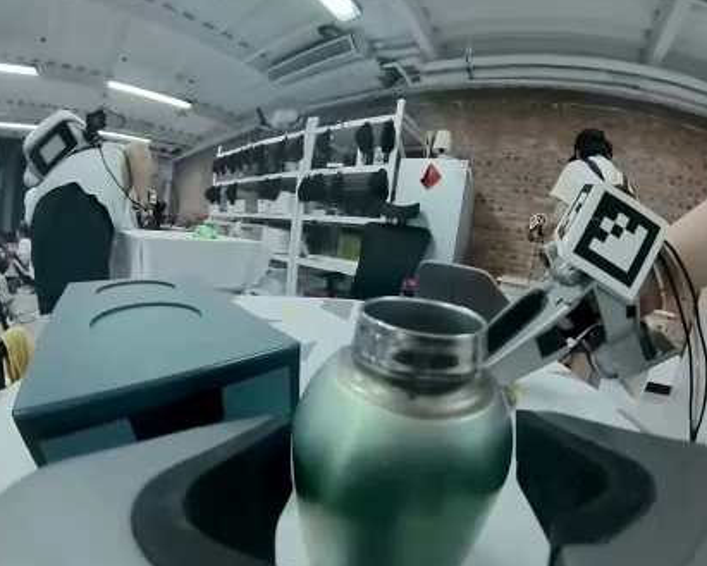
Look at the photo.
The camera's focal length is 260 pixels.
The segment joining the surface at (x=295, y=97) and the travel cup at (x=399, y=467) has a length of 4.031 m.
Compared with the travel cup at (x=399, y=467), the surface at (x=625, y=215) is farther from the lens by 0.053 m.
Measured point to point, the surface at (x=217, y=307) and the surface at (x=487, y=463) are 0.226 m apart.
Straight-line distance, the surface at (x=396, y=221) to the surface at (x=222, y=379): 1.883 m.
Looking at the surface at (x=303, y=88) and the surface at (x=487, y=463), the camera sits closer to the surface at (x=487, y=463).
